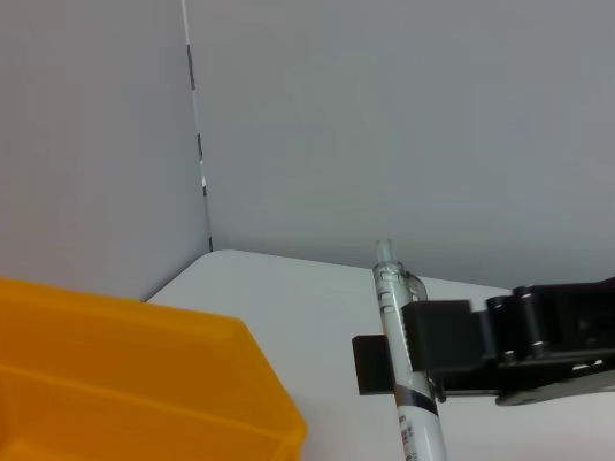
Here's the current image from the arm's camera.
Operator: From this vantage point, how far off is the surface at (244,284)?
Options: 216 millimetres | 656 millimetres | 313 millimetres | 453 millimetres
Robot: 656 millimetres
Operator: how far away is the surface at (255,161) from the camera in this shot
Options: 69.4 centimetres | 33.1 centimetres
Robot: 69.4 centimetres
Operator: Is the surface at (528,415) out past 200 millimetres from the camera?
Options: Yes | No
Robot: Yes
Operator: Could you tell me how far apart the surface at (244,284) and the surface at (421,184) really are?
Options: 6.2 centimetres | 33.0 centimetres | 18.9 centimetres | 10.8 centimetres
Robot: 18.9 centimetres
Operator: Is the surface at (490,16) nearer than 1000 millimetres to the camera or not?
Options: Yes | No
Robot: Yes
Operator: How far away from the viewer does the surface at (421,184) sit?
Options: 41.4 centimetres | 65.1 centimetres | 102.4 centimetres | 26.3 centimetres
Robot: 65.1 centimetres
